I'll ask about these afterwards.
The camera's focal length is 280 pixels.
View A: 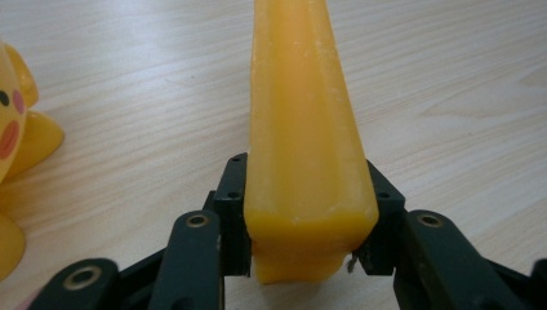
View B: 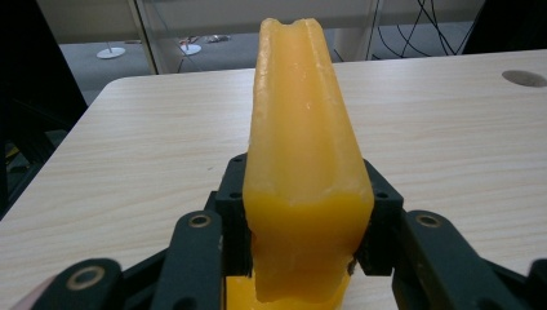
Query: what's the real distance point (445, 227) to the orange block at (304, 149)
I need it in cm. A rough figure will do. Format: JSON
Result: {"value_cm": 4}
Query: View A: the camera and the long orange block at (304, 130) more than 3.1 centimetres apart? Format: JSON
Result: {"value": true}
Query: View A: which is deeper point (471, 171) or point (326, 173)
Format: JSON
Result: {"value": "point (471, 171)"}
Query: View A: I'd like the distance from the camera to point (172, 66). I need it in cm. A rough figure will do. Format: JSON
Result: {"value_cm": 20}
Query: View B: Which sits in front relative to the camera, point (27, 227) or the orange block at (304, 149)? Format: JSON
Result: {"value": "orange block at (304, 149)"}
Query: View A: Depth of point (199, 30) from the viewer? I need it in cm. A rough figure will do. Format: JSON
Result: {"value_cm": 23}
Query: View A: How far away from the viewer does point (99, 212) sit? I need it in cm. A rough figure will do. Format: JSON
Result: {"value_cm": 13}
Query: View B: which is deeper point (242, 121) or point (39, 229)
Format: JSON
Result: {"value": "point (242, 121)"}
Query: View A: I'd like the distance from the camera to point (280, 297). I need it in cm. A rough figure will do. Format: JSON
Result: {"value_cm": 12}
